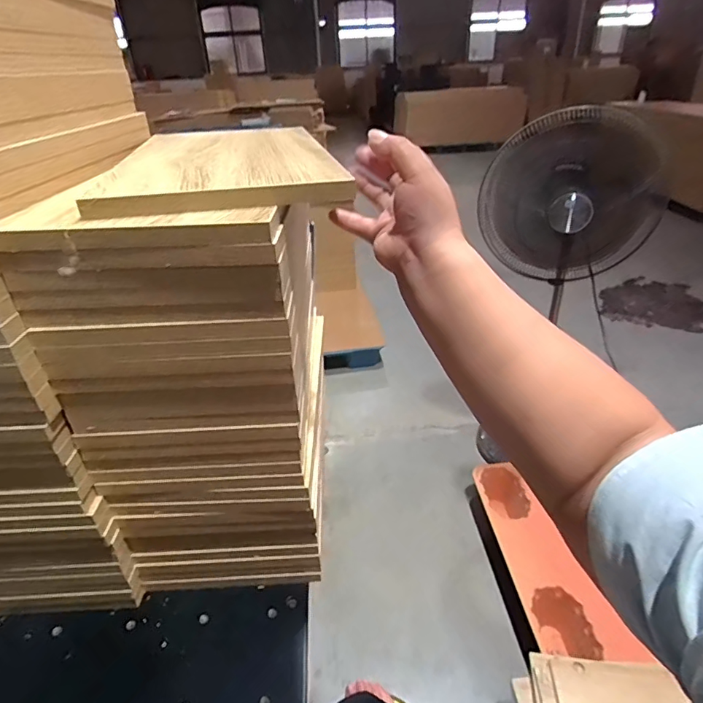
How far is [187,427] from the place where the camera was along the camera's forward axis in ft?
1.396

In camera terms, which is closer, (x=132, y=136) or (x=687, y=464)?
(x=687, y=464)

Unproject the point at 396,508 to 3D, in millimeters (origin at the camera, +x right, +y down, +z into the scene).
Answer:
(168, 589, 1794)

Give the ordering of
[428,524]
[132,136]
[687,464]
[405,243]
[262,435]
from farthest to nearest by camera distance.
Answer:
[428,524] > [132,136] > [262,435] > [405,243] > [687,464]

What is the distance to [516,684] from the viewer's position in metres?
1.132

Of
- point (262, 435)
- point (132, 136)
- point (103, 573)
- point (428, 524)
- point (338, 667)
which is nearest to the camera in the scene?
point (262, 435)

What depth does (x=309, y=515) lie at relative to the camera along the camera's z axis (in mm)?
484

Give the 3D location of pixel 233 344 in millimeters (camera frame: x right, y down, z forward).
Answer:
(-92, -5, 375)

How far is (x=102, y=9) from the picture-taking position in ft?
1.623

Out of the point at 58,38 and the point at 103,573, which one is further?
the point at 103,573

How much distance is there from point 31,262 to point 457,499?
5.632ft

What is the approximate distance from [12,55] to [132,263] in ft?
0.678

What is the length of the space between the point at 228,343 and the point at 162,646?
0.333m

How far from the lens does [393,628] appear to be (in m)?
1.373

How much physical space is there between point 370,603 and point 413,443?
2.314 ft

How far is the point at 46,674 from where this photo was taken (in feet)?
1.525

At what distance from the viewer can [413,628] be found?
1380 mm

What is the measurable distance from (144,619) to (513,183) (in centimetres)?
126.1

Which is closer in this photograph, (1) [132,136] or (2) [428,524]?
(1) [132,136]

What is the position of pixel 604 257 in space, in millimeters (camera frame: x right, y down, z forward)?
(769, -284, 1452)

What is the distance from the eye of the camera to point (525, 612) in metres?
1.300

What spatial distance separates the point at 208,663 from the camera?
46.7cm

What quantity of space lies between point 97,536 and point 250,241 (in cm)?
32.6
